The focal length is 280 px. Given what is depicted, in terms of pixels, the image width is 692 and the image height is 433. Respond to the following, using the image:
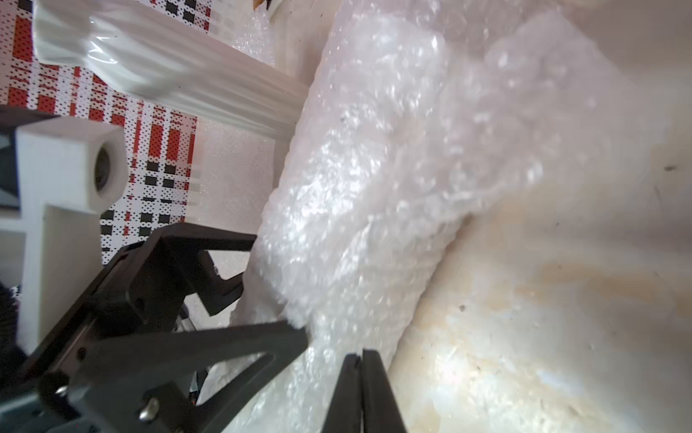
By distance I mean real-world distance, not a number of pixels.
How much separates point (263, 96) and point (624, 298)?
263 mm

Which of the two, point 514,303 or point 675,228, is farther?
point 514,303

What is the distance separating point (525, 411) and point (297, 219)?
129 mm

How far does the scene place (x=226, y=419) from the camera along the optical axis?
0.130 m

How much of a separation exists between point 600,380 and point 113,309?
0.683ft

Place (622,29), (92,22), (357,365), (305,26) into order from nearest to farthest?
(357,365) → (622,29) → (92,22) → (305,26)

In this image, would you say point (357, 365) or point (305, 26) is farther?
point (305, 26)

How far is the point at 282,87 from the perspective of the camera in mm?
260

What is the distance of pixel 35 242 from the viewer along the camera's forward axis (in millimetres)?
112

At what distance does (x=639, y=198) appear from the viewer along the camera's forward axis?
0.323 ft

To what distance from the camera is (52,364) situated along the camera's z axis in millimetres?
112

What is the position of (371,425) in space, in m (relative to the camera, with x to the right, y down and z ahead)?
(0.006, 0.045, 0.065)

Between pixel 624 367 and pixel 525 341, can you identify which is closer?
pixel 624 367

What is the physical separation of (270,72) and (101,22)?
112mm

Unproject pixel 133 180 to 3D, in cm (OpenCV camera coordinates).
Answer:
(-47.8, -7.7, 65.6)

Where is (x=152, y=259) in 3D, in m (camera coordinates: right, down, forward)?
(-0.109, 0.023, 0.164)

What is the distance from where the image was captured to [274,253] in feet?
0.458

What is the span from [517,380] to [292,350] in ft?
0.341

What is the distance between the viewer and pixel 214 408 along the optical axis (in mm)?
130

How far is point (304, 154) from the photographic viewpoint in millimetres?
126

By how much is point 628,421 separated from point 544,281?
0.050 m

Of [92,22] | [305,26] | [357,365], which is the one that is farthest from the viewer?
[305,26]

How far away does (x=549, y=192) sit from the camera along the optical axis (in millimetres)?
120
